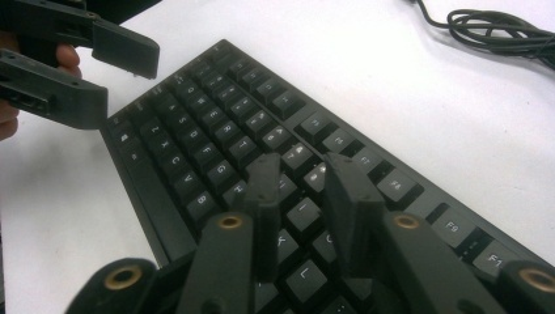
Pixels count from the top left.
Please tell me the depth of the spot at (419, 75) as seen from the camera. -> 20.0 cm.
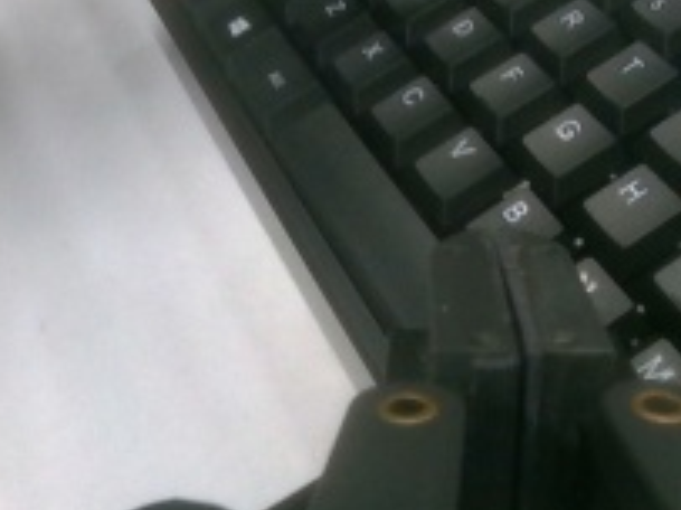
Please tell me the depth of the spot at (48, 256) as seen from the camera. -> 18.8 cm.
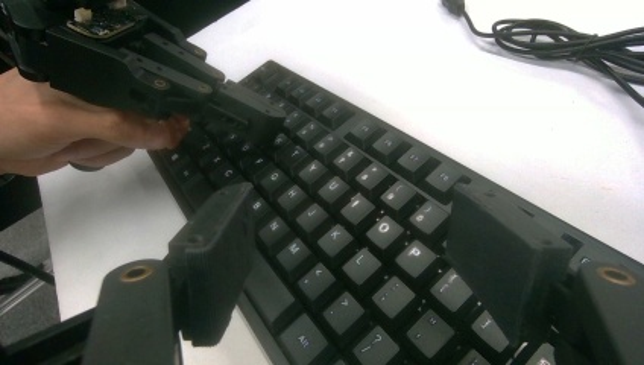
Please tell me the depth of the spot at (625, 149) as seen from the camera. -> 17.0 cm.
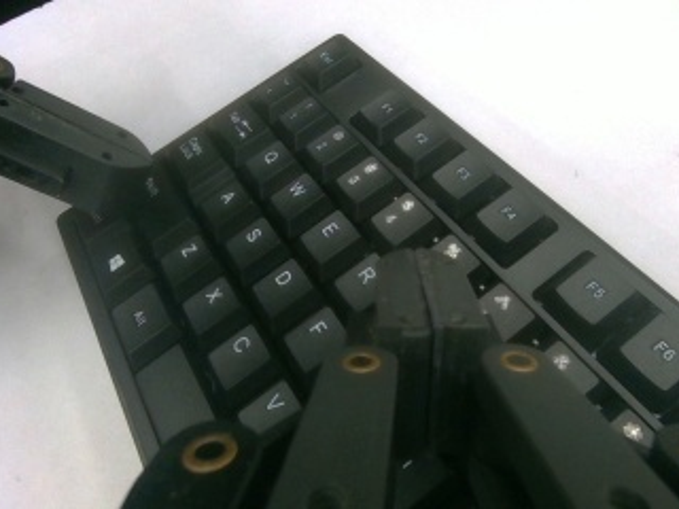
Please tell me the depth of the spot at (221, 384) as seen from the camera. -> 12.1 cm.
